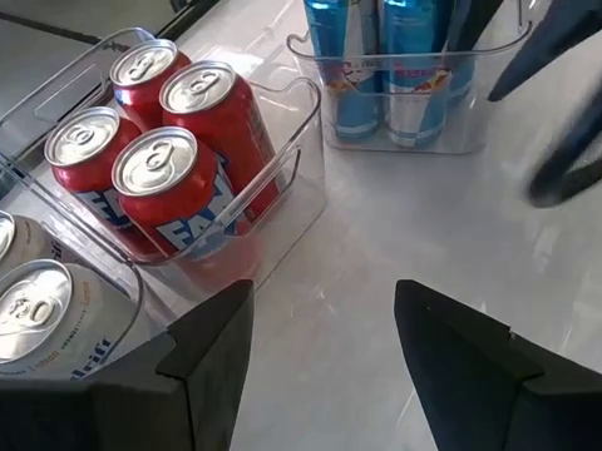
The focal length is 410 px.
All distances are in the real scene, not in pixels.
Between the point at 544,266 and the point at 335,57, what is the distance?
0.21 metres

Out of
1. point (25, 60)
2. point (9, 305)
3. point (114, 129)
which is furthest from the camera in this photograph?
point (25, 60)

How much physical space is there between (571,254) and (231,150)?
247 millimetres

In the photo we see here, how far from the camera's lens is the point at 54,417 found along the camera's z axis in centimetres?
3.5

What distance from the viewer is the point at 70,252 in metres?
0.28

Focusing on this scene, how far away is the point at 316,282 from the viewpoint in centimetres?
31.4

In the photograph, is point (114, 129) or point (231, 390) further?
point (114, 129)

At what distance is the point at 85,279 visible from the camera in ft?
0.69

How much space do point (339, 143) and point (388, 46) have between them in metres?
0.10

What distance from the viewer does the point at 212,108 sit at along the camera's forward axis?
0.26 metres

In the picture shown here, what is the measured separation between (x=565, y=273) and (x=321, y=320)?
17.0 centimetres

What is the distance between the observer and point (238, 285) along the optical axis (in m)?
0.10

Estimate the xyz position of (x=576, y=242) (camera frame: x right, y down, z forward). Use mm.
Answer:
(194, 12, 288)

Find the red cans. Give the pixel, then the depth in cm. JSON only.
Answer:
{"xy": [159, 150], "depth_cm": 24.3}

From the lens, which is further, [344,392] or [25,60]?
[25,60]

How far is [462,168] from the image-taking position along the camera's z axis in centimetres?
34.4

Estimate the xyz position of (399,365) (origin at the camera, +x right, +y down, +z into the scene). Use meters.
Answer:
(0.065, 0.092, 0.268)

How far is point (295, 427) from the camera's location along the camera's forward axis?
26.0cm
